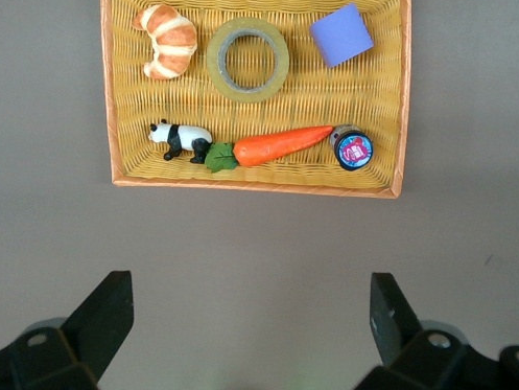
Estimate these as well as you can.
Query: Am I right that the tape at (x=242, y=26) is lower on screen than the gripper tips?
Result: Nope.
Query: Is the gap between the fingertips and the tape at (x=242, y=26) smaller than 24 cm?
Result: Nope.
